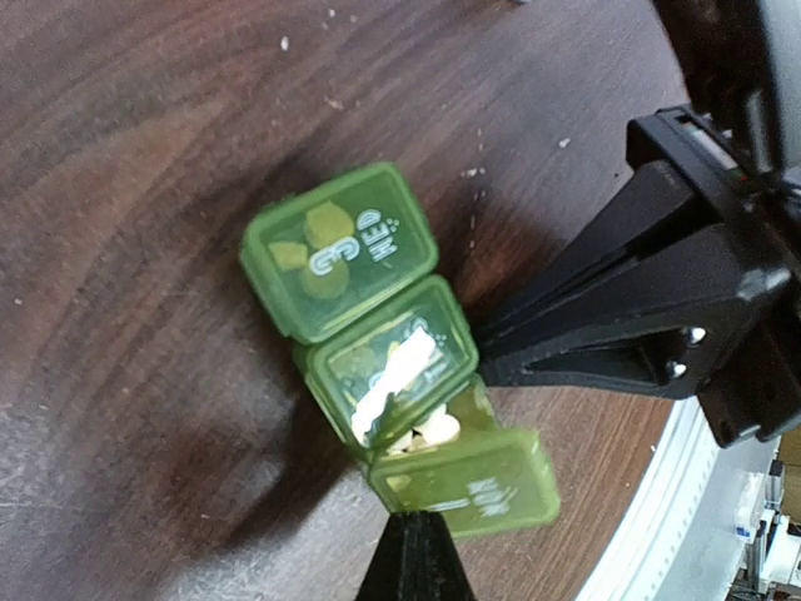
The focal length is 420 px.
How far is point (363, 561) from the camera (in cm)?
11.7
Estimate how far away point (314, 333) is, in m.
0.084
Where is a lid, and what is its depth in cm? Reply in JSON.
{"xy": [329, 253], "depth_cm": 8.5}
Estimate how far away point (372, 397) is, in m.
0.092
